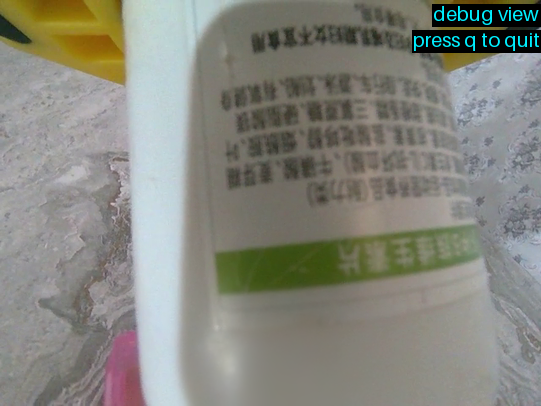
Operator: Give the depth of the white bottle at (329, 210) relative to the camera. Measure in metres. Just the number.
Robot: 0.042
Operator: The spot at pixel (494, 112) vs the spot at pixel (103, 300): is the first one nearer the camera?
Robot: No.
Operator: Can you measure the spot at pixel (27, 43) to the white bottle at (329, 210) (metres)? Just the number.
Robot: 0.065
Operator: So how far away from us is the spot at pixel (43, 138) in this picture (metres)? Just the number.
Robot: 0.163
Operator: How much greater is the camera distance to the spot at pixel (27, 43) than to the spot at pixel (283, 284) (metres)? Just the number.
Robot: 0.020
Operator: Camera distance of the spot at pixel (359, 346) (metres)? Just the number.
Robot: 0.041
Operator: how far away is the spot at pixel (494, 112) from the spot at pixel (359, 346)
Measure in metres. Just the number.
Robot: 0.553
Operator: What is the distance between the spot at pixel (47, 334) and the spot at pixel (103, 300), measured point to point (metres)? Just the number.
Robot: 0.020
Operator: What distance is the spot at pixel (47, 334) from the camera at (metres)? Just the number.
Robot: 0.101
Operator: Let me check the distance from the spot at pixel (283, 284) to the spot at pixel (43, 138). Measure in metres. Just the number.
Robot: 0.171
